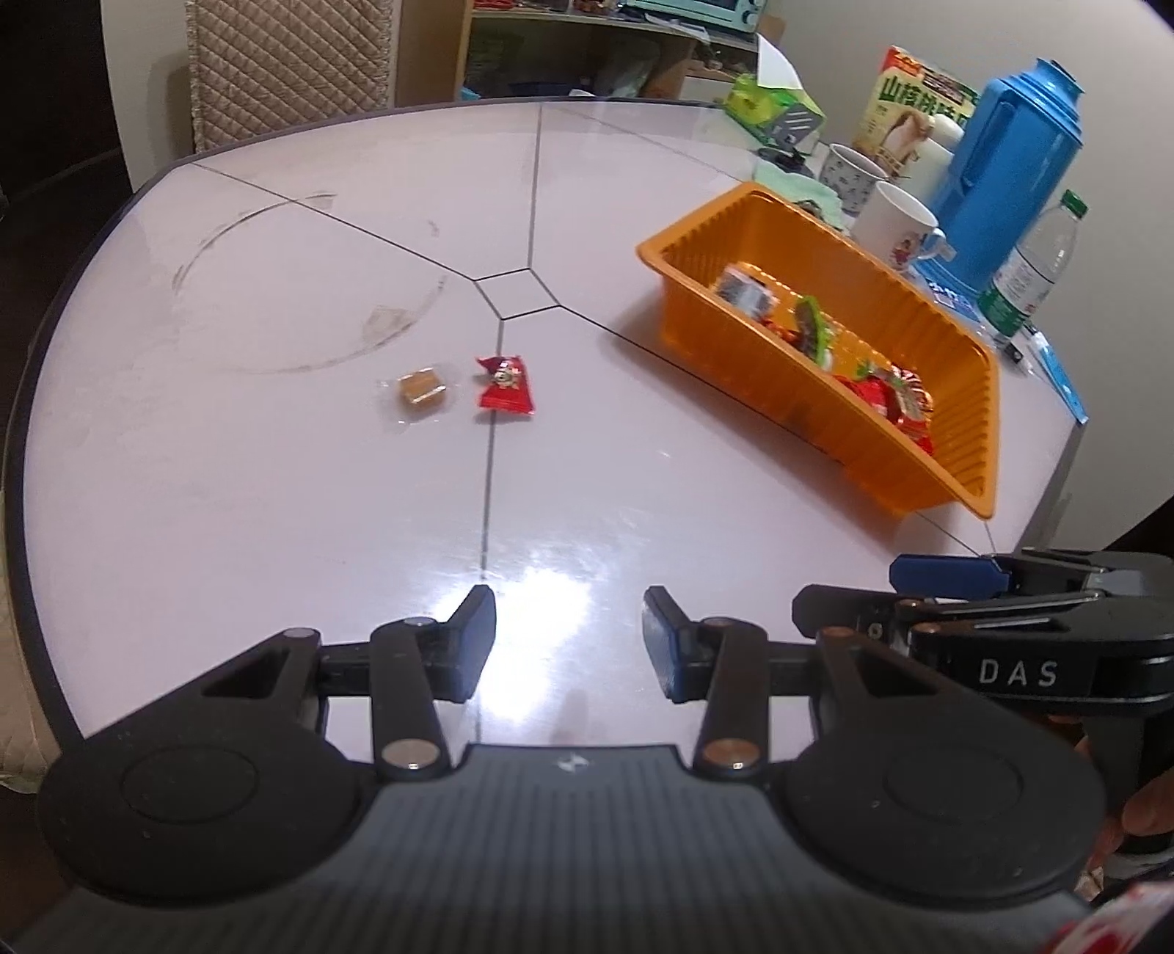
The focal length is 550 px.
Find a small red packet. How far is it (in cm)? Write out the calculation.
Location: (507, 392)
Opposite edges: (503, 357), (507, 412)
Size in pixels = √((507 − 503)² + (412 − 357)²) = 55 px
Real size ≈ 3.2 cm
Depth = focal length × real size ÷ size in pixels = 550 × 3.2 ÷ 55 = 32.0 cm
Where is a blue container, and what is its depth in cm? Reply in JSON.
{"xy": [984, 183], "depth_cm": 43.6}
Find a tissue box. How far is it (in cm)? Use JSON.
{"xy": [776, 117], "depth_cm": 61.0}
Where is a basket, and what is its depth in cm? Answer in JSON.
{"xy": [882, 319], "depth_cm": 40.9}
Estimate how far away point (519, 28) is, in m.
1.137
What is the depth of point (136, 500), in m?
0.229
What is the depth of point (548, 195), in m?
0.454
